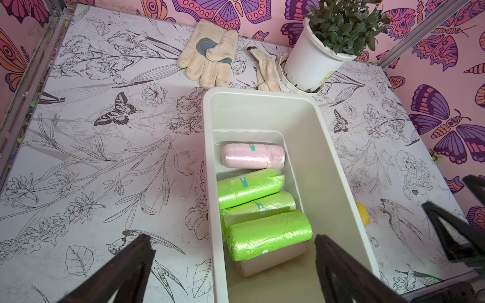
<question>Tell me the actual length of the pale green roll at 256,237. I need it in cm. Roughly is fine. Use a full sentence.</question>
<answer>Physically, the pale green roll at 256,237 is about 14 centimetres in length.</answer>
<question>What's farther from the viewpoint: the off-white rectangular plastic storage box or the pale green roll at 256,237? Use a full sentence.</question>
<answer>As for the off-white rectangular plastic storage box and the pale green roll at 256,237, the farther away is the off-white rectangular plastic storage box.</answer>
